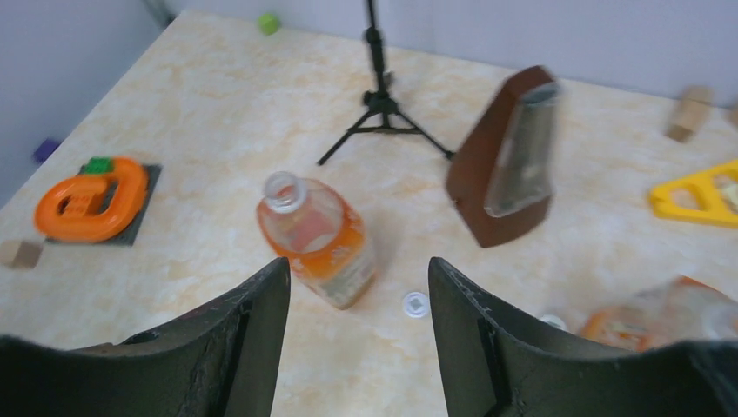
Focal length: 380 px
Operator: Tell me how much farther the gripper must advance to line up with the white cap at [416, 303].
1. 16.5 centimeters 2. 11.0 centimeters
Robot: 2
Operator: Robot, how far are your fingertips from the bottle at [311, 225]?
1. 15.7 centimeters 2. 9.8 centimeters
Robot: 1
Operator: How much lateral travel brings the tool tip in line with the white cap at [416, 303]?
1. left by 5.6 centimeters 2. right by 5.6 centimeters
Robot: 2
